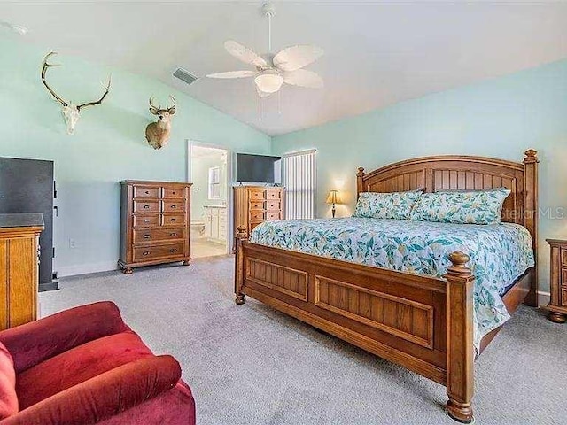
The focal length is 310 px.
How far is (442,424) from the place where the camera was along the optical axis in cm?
161

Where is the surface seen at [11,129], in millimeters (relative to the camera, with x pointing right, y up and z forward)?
(-3675, 1121, 4246)

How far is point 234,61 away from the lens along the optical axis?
4441 mm

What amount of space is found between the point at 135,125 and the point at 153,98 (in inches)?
22.4

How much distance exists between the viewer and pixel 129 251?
4.84 meters

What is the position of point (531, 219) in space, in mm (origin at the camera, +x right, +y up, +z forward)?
(2716, -73, 3441)

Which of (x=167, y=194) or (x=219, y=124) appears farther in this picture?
(x=219, y=124)

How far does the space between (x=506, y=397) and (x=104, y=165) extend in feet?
18.2

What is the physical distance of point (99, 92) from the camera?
491cm

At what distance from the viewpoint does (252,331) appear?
2727 millimetres

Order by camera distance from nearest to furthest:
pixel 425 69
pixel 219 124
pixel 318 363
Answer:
pixel 318 363
pixel 425 69
pixel 219 124

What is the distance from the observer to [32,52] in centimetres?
434

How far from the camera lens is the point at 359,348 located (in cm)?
243

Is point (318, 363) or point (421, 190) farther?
point (421, 190)

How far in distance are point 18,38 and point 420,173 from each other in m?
5.73

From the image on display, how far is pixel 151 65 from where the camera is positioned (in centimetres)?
485

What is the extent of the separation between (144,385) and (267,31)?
3823 millimetres

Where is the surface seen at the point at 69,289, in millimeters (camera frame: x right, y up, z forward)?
(-2744, -983, 4023)

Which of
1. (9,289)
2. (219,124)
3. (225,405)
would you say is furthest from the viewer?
(219,124)

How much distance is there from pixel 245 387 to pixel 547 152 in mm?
3829

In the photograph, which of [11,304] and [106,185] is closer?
[11,304]

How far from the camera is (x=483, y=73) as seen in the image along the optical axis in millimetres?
3691

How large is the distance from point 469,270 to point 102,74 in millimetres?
5584
